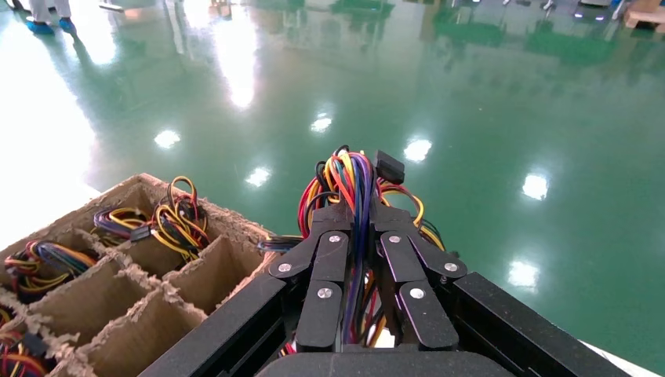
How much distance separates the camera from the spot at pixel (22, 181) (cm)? 85.5 cm
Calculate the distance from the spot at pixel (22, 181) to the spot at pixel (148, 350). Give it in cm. 79.5 cm
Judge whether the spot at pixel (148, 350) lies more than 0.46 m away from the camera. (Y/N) N
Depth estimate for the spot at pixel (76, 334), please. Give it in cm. 37.2 cm
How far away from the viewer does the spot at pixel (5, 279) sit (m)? 0.374 m
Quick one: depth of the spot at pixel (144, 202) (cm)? 48.5 cm
